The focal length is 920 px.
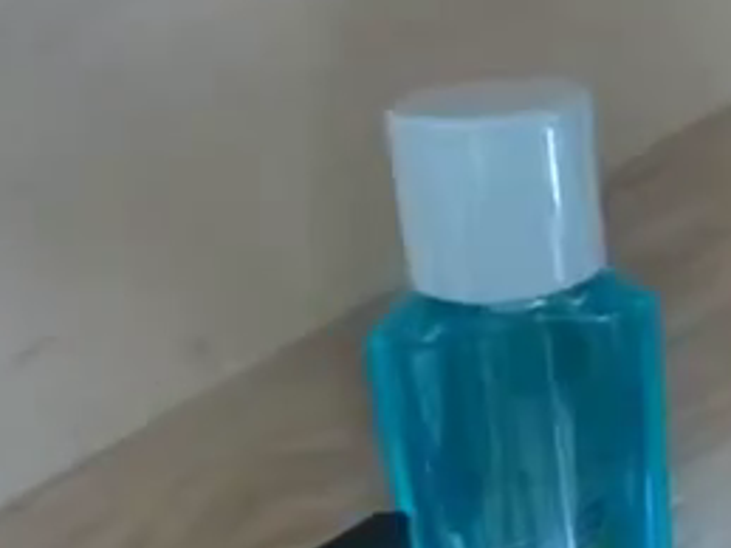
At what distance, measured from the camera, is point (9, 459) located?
0.130m

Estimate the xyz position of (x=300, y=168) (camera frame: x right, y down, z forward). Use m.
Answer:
(-0.007, -0.013, 0.116)

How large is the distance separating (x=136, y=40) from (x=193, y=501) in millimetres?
61

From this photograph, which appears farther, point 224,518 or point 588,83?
point 224,518

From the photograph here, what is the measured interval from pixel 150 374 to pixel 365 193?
0.037 m

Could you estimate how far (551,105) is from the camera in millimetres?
98

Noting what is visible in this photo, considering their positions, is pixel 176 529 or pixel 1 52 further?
pixel 176 529

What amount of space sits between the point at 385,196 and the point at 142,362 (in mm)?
38

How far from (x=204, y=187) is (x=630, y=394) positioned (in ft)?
0.185

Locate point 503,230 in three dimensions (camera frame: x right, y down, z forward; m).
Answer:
(0.015, -0.005, 0.097)

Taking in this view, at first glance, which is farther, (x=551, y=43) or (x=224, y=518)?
(x=224, y=518)

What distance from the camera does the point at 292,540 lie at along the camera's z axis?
0.447ft

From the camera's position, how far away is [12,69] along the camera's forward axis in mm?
112

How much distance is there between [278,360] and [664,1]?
0.067 meters

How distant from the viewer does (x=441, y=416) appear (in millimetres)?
103

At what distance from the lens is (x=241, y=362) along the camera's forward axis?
126 millimetres

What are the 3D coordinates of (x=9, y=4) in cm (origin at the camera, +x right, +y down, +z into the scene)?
(-3.6, -2.8, 11.0)

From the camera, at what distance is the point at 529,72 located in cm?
11.2

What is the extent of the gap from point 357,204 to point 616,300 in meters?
0.035

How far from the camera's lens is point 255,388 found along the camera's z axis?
127mm

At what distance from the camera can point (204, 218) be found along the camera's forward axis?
11.9 centimetres
